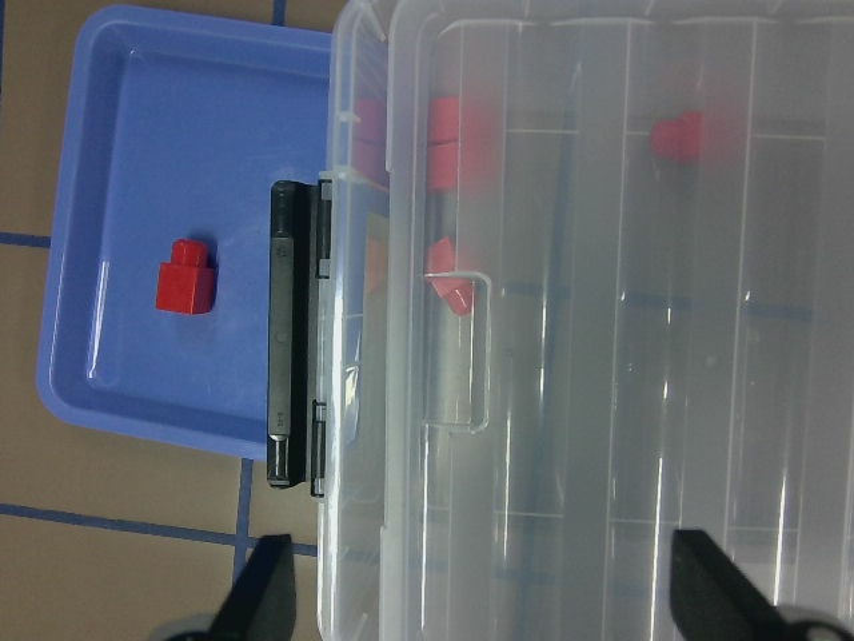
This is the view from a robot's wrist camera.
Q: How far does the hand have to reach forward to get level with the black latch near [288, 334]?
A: 194 millimetres
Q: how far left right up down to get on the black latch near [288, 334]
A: 94 millimetres to the left and 29 millimetres up
